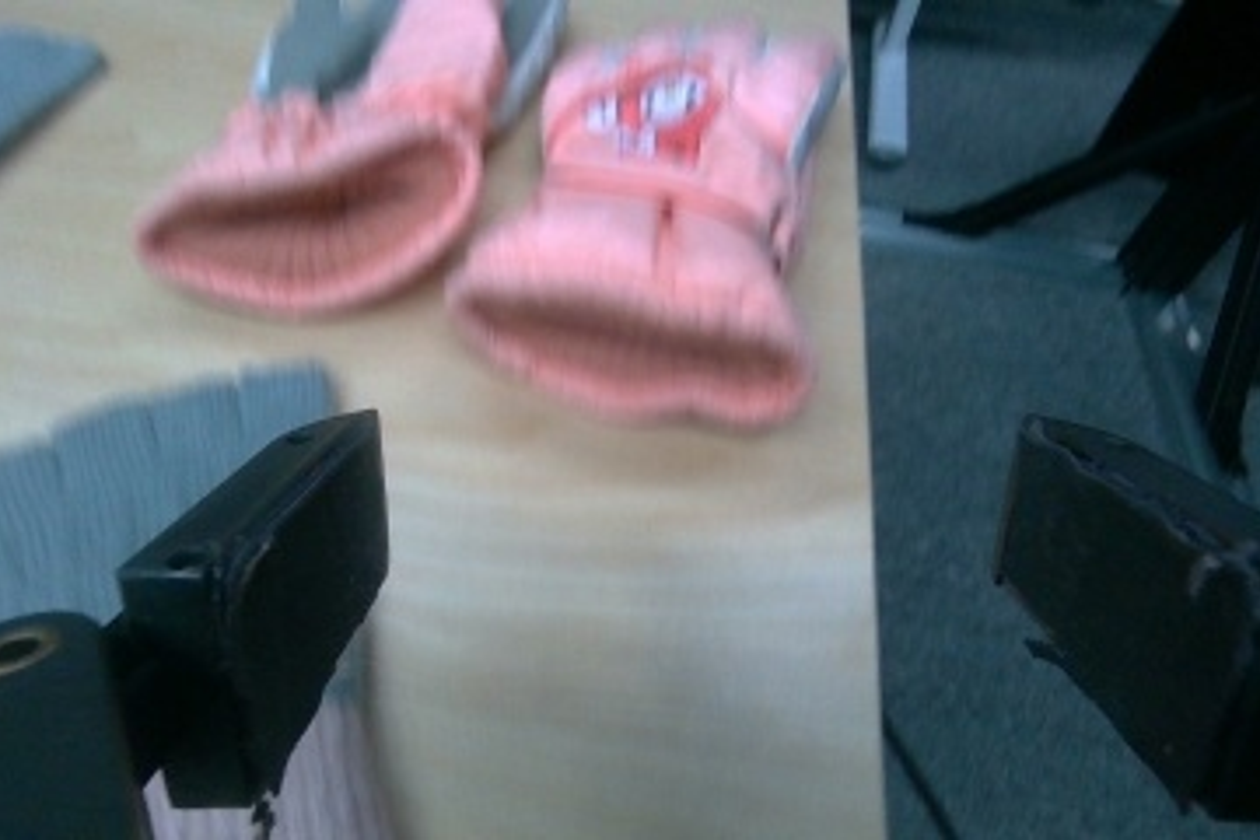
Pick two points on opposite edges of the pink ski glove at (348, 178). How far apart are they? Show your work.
True span ≈ 12.8 cm
Opposite edges: (185, 286), (501, 78)
Apparent span = √((501 − 185)² + (286 − 78)²) = 378 px
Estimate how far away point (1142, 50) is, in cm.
170.3
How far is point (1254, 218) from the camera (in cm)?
95.5
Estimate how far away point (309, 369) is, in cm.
21.4
